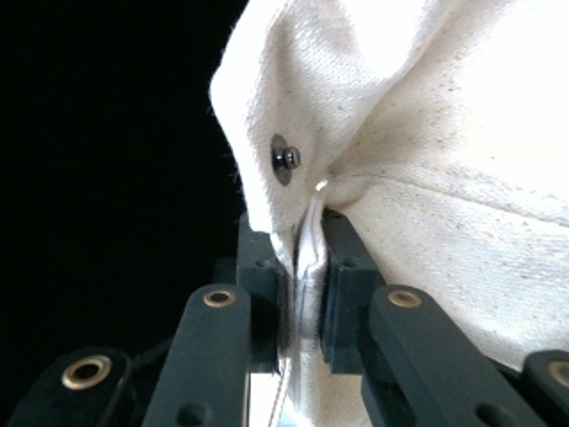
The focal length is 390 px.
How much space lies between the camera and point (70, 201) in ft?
3.129

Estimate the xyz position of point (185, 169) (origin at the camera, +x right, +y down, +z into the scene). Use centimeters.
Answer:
(-28.9, -12.7, 111.2)

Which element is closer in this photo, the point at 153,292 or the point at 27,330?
the point at 27,330

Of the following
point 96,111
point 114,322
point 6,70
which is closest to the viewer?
point 6,70

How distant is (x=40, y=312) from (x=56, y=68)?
2.026ft

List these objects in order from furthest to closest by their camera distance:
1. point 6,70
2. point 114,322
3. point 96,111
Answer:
point 114,322
point 96,111
point 6,70

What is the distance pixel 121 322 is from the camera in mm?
1109

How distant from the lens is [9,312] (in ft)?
3.008

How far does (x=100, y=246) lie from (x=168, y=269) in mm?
213

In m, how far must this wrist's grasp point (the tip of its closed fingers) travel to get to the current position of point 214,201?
1.073

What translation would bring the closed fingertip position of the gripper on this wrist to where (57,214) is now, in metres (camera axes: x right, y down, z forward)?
(-0.578, -0.004, 0.830)

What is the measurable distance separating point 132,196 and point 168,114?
0.248 m

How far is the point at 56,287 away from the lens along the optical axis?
38.45 inches

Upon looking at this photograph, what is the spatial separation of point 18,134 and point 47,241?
270 millimetres

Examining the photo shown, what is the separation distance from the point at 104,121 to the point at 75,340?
0.611 meters

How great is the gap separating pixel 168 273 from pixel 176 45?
648mm

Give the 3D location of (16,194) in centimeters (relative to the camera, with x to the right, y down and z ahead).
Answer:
(-64.0, -4.5, 87.6)

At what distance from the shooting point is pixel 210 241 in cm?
118.6

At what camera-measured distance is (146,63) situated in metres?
0.992

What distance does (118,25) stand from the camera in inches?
36.75

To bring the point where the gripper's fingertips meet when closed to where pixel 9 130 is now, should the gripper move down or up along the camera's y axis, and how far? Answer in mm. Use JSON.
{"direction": "up", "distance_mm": 197}

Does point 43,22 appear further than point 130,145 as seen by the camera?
No

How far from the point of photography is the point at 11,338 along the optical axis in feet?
3.066

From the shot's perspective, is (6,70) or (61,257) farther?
(61,257)

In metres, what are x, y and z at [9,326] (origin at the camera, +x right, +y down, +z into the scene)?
(-0.695, 0.286, 0.924)

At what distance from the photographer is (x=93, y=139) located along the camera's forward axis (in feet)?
3.136
